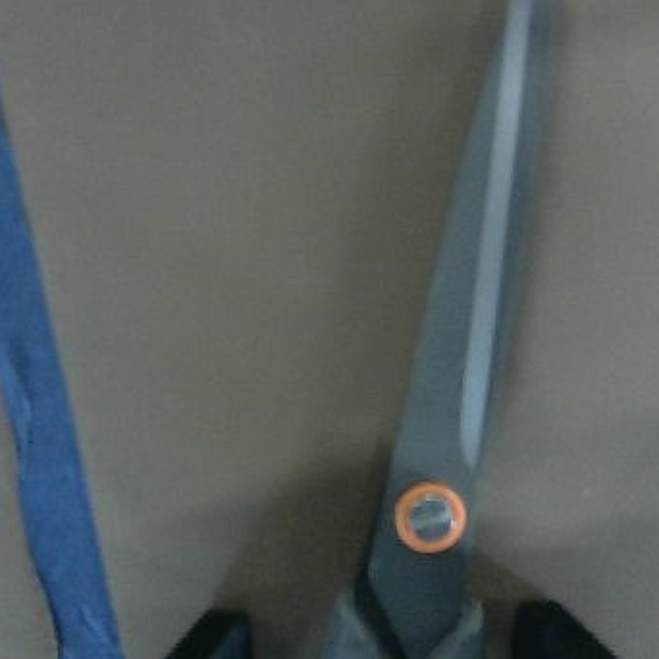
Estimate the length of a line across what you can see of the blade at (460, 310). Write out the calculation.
True span ≈ 1.2 cm
Endpoints: (427, 305), (505, 318)
Span in the image = √((505 − 427)² + (318 − 305)²) = 79 px
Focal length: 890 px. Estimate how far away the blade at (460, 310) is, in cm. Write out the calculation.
Distance = focal length × true span ÷ span in the image = 890 × 1.2 ÷ 79 = 13.5 cm
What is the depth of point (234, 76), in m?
0.133
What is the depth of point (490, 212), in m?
0.135
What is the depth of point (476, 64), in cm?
13.4
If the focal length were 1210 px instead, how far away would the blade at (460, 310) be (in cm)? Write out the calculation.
Distance = focal length × true span ÷ span in the image = 1210 × 1.2 ÷ 79 = 18.4 cm
